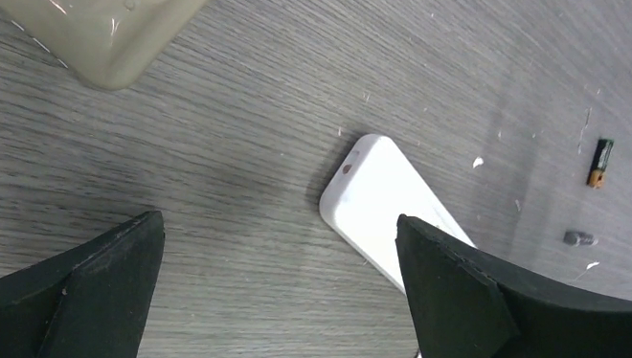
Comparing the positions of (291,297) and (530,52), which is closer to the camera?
(291,297)

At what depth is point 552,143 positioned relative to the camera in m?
0.32

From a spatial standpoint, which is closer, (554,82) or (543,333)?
(543,333)

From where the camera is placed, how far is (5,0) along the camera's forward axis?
0.325 ft

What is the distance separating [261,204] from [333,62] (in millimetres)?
71

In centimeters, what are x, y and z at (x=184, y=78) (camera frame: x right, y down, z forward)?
(-4.8, -3.6, 14.7)

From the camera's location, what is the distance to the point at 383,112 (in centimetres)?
21.1

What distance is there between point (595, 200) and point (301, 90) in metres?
0.34

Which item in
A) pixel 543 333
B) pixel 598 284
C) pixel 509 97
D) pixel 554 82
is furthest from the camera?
pixel 598 284

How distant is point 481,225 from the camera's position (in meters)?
0.28

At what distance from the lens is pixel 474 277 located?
0.09 metres

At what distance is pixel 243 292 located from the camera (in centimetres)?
17.7

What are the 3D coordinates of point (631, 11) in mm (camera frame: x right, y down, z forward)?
(270, -145, 372)

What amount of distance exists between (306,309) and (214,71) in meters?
0.12

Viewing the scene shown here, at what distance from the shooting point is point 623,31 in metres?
0.37

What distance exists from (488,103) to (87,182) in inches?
9.13

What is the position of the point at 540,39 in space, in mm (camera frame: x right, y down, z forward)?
(152, -95, 291)

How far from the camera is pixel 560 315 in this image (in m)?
0.07

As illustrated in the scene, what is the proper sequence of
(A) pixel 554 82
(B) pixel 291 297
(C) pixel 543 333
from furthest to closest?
(A) pixel 554 82 → (B) pixel 291 297 → (C) pixel 543 333

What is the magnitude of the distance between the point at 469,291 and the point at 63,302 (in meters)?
0.09

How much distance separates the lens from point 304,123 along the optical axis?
183 mm

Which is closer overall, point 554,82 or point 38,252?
point 38,252
